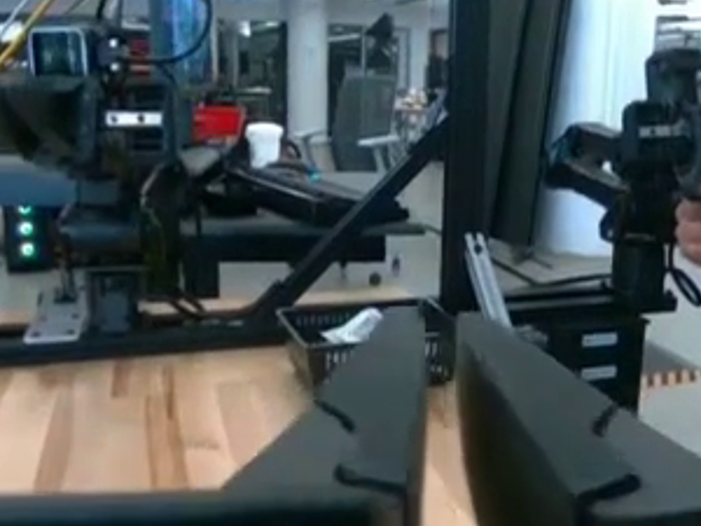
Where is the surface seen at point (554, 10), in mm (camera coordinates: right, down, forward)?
(918, -1133, 3295)

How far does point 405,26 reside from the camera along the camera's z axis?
4.224 meters

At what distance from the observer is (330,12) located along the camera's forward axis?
166.74 inches

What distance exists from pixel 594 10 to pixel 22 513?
3.647m

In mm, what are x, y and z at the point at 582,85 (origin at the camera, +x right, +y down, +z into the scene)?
(1072, -820, 3406)

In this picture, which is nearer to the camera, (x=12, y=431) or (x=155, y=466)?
(x=155, y=466)

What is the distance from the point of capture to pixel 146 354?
609mm

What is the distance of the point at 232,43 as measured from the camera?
3.970 metres

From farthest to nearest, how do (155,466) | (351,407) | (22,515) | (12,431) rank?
(12,431) > (155,466) > (351,407) > (22,515)

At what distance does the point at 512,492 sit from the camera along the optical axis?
7.8 centimetres

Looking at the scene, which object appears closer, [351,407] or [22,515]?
[22,515]

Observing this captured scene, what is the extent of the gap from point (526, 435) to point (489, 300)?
2.251ft

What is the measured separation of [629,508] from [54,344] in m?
0.602

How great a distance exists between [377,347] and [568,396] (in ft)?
0.080

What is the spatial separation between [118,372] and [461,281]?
340mm

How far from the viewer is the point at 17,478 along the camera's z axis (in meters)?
0.449

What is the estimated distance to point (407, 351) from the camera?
90 mm

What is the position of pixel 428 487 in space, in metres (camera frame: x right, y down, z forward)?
(0.045, 0.127, 0.440)

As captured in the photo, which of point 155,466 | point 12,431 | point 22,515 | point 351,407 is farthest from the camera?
point 12,431

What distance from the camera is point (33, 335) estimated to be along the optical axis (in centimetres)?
61.8

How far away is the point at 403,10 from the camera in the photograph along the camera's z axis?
4220 millimetres

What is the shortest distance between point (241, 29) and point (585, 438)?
4.153m
